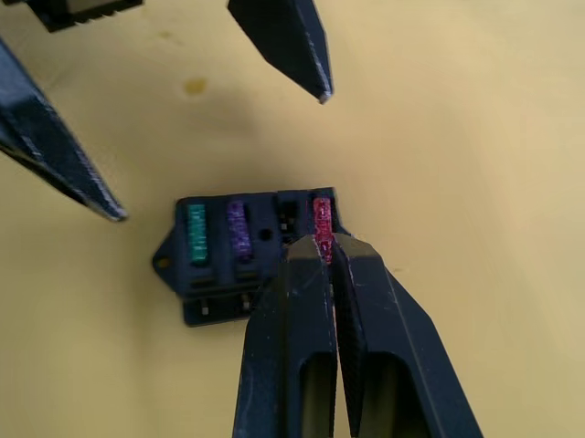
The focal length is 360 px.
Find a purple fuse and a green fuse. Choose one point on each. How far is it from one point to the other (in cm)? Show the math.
Purple fuse: at (236, 214), depth ≈ 13.0 cm
Green fuse: at (196, 212), depth ≈ 12.8 cm
Offset in the image plane ≈ 1.4 cm
Depth offset = 13.0 − 12.8 = 0.2 cm
Total distance = √(offset in the image plane² + depth offset²) = √(1.4² + 0.2²) = 1.4 cm
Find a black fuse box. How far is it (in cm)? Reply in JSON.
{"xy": [216, 286], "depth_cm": 12.3}
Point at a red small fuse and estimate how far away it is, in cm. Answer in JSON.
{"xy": [324, 213], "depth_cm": 11.5}
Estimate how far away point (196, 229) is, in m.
0.126
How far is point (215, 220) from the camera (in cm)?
13.2
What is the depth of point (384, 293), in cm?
6.9
